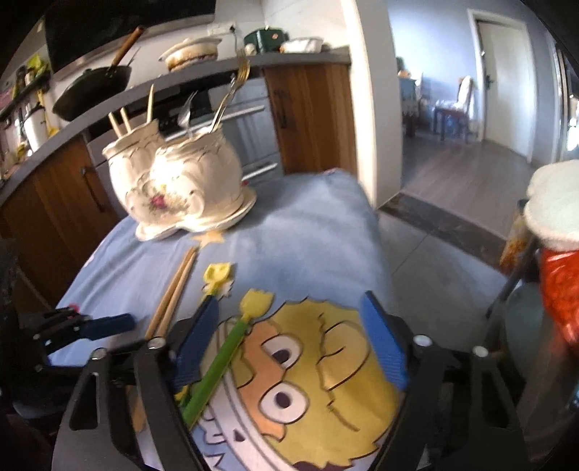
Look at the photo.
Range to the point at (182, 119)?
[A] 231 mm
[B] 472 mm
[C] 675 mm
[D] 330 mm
A
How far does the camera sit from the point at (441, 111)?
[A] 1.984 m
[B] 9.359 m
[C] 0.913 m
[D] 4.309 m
A
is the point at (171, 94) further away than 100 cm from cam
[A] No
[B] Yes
A
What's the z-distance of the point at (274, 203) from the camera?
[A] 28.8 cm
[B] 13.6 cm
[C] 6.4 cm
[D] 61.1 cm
A
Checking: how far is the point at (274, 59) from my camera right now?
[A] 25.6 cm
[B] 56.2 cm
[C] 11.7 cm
B
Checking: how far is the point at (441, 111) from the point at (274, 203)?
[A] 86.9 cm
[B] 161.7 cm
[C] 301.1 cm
C
